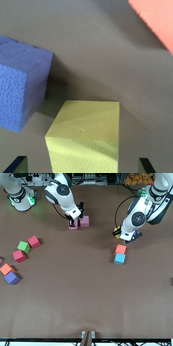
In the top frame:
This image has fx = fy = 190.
What distance is the yellow foam cube at pixel (85,144) from the robot's fingertips? I need it in centimetres. A rough figure will do.
Approximately 3 centimeters.
